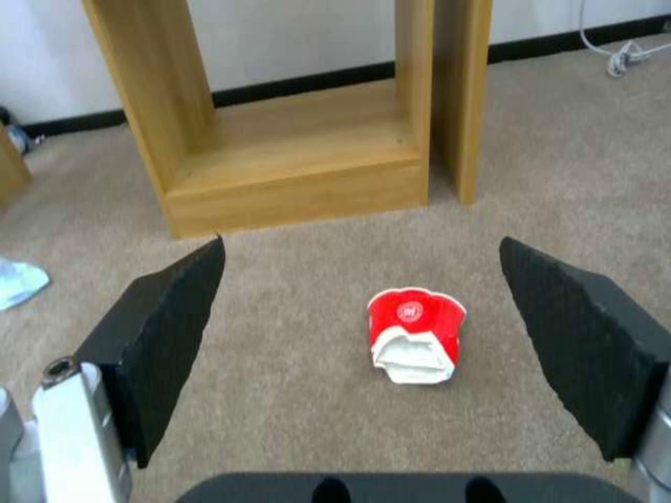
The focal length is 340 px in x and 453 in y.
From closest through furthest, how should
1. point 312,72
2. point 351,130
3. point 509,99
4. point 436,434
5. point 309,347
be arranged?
point 436,434 < point 309,347 < point 351,130 < point 509,99 < point 312,72

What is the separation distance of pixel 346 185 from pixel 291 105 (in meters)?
0.354

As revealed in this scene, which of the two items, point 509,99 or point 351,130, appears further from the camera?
point 509,99

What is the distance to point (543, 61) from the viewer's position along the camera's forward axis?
1.157m

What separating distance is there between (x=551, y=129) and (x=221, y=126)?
88.1cm

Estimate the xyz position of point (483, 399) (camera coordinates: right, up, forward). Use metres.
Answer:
(0.201, -0.151, 0.457)

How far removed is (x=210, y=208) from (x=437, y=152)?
55.2 cm

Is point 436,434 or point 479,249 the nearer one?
point 436,434

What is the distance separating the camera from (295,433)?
46.2 centimetres

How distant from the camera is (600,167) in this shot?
742 mm

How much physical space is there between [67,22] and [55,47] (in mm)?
97

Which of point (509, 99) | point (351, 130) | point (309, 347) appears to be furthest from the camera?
point (509, 99)

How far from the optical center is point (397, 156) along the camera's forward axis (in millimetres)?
702

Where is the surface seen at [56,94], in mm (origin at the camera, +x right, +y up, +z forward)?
(-1065, 451, 1285)

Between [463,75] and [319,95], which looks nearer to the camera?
[463,75]

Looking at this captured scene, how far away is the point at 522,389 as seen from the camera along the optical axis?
458mm

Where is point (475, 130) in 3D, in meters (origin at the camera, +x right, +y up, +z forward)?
(0.268, 0.173, 0.644)

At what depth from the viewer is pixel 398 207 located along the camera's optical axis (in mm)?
736

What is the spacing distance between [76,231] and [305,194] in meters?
0.627

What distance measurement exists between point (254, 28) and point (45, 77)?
80.9 cm

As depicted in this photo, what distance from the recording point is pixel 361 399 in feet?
1.574

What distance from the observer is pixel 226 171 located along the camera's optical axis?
2.501 feet

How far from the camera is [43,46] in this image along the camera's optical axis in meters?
1.206
